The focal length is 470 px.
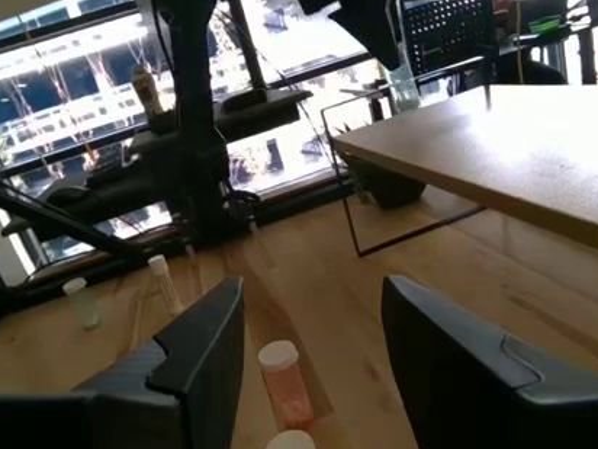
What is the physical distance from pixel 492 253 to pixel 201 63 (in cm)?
43.6

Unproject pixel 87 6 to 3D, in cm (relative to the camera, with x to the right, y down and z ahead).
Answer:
(-144.0, -148.4, 309.6)

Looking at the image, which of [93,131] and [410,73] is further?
[93,131]

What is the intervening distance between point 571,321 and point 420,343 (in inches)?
13.84

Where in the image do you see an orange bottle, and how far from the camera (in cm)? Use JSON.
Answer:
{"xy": [285, 379], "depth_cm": 32.6}

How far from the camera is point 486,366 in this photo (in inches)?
2.61

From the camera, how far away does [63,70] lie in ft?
10.417

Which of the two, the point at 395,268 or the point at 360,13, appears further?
the point at 395,268

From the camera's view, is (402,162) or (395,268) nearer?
(402,162)

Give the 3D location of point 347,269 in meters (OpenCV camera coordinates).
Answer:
(0.055, 0.051, 0.548)

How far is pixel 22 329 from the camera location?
2.083 feet

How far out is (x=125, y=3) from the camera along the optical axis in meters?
3.144

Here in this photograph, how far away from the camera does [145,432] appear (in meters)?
0.046

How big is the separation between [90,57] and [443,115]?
3.321m

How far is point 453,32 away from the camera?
242.6 centimetres

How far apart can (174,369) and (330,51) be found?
3713mm

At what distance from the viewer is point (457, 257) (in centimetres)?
50.9

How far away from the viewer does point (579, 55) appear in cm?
303.9
